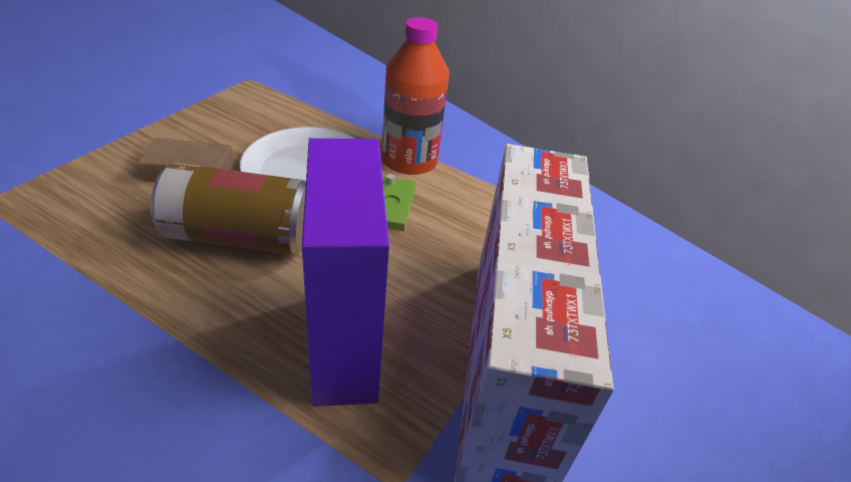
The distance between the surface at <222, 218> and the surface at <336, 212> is 7.4 inches.
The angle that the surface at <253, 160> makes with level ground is 28 deg.
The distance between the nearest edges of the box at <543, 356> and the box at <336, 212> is 2.4 inches.
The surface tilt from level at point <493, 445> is 90 deg.
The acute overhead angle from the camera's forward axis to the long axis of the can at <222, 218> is 90 deg.
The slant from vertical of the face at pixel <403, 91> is 0 deg.
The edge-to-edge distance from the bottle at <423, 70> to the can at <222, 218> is 4.8 inches.
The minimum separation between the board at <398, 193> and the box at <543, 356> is 3.2 inches.
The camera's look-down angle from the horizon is 42 deg.
